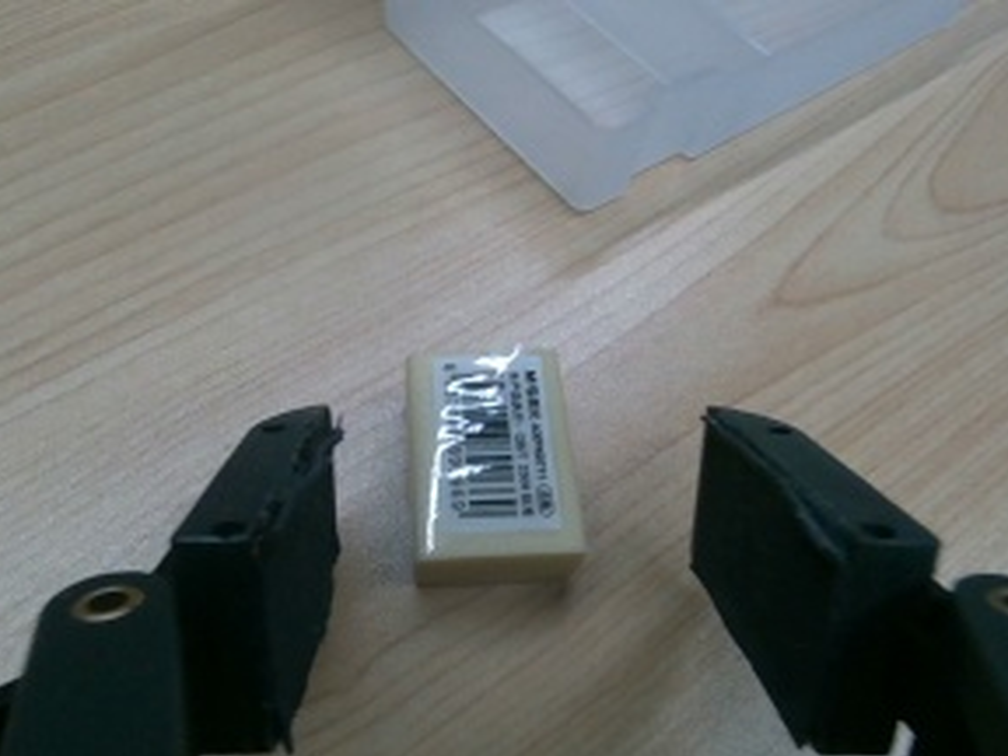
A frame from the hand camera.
camera frame: the location of the translucent hinged plastic case at <610, 85> relative to the small eraser at <498, 519>, as left/right, up/down, forward/back distances? Give it in centimeters.
right: 2.8 centimeters / up: 8.5 centimeters / forward: 6.1 centimeters
With fingers that open to 5 centimeters, is the small eraser too wide for the gripper to close around it? Answer yes or no.
no
